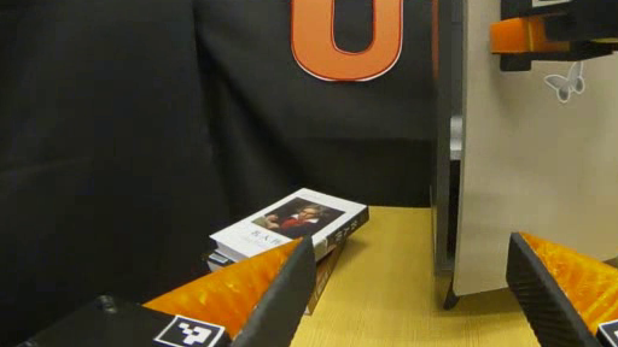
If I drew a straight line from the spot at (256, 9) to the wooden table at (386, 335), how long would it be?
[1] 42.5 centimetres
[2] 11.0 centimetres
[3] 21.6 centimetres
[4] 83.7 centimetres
[4] 83.7 centimetres

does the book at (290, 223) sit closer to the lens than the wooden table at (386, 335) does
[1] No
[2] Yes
[1] No

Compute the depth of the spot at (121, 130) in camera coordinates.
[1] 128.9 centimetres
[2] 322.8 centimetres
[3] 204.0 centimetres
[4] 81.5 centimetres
[4] 81.5 centimetres

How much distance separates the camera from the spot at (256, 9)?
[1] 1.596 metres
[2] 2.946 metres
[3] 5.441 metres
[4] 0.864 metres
[4] 0.864 metres

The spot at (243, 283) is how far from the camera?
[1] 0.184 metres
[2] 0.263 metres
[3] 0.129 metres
[3] 0.129 metres

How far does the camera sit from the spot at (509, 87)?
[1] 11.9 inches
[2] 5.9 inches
[1] 11.9 inches

